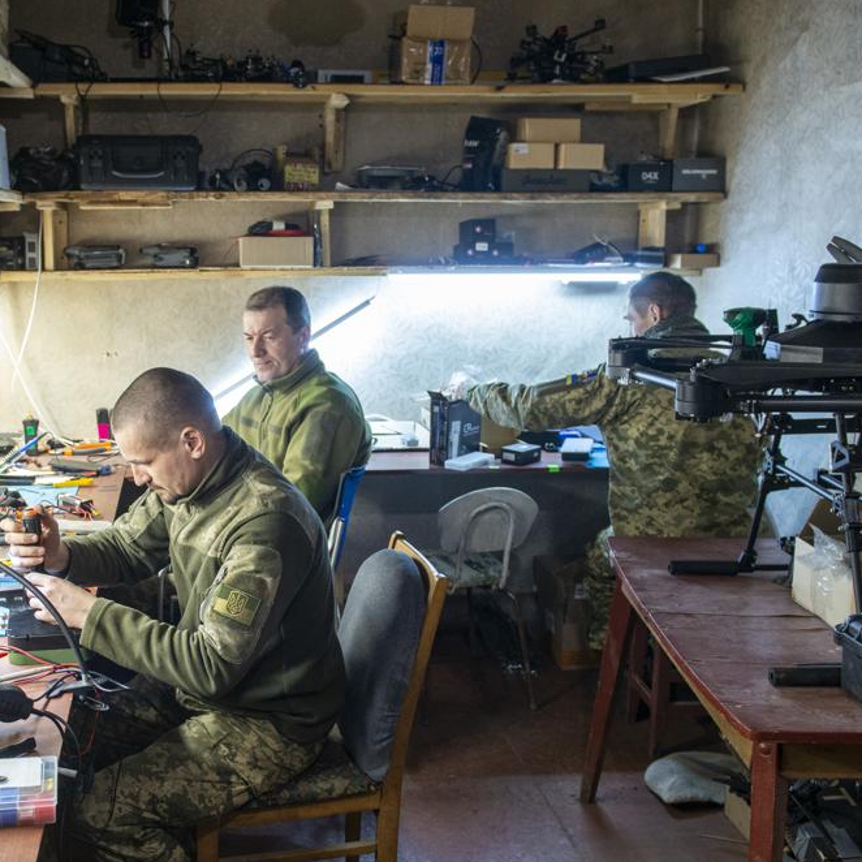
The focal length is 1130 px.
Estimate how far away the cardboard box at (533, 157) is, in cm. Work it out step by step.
Endpoints: (506, 155), (556, 155)
Real size ≈ 20.4 cm
Apparent size = 556 - 506 = 50 px
Distance = focal length × real size / apparent size = 1130 × 20.4 / 50 = 461.0 cm
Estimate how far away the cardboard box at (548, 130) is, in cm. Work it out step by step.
Endpoints: (516, 130), (581, 130)
Real size ≈ 26.9 cm
Apparent size = 581 - 516 = 65 px
Distance = focal length × real size / apparent size = 1130 × 26.9 / 65 = 467.6 cm
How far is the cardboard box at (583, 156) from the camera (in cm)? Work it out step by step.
Endpoints: (556, 155), (605, 157)
Real size ≈ 20.5 cm
Apparent size = √((605 - 556)² + (157 - 155)²) = 49 px
Distance = focal length × real size / apparent size = 1130 × 20.5 / 49 = 472.8 cm
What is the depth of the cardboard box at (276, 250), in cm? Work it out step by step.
Endpoints: (238, 252), (314, 252)
Real size ≈ 31.7 cm
Apparent size = 314 - 238 = 76 px
Distance = focal length × real size / apparent size = 1130 × 31.7 / 76 = 471.3 cm
